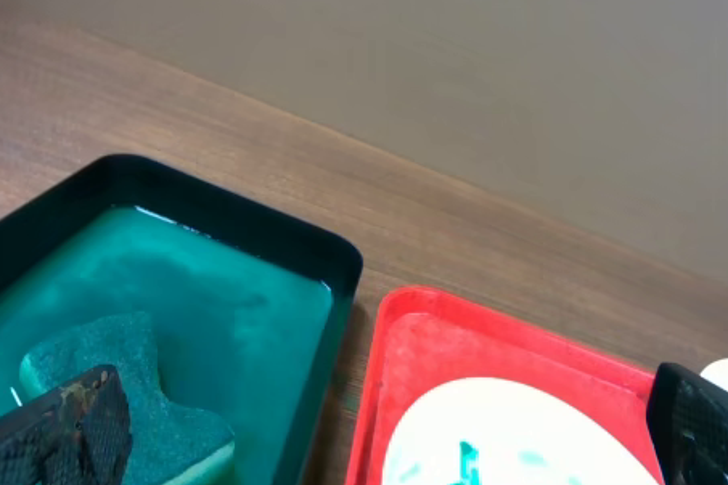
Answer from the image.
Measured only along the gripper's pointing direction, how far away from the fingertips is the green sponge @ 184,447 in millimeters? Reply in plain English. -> 75 mm ahead.
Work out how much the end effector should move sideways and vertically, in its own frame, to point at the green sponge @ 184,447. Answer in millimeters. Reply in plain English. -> The sideways and vertical offset from the gripper's axis to the green sponge @ 184,447 is 83 mm to the left and 107 mm down.
